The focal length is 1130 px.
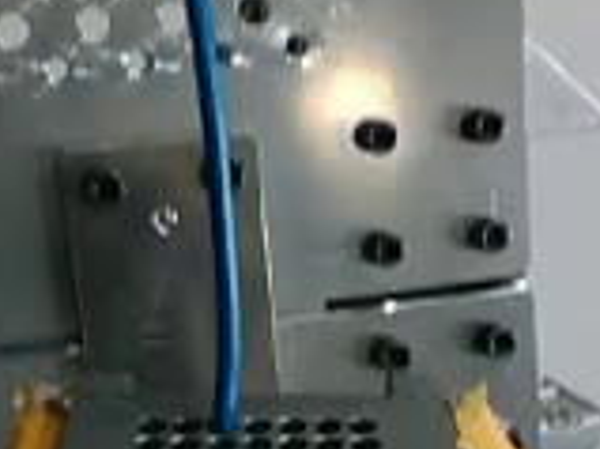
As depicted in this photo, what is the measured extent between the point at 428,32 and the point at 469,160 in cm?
3.6

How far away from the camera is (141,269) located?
28.4 centimetres

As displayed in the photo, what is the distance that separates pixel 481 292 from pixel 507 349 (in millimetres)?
17

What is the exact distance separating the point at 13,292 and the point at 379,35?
4.50 inches

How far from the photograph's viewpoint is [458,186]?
1.010 feet

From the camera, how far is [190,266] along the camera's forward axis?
0.287 metres

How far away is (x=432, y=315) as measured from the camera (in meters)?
0.310

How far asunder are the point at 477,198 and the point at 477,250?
14mm

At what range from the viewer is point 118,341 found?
286mm

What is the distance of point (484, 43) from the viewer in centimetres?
30.4

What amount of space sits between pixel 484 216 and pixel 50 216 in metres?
0.116

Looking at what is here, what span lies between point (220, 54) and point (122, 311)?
0.227 feet

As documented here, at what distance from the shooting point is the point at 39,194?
0.280 metres

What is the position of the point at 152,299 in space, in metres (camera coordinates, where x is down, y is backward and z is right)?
(0.019, -0.286, -0.037)

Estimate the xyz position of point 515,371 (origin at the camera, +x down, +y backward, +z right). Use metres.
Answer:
(0.041, -0.317, 0.059)

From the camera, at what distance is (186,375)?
0.954 feet

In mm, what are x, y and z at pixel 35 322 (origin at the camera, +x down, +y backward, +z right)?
(25, -284, -67)

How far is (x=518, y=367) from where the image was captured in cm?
31.7
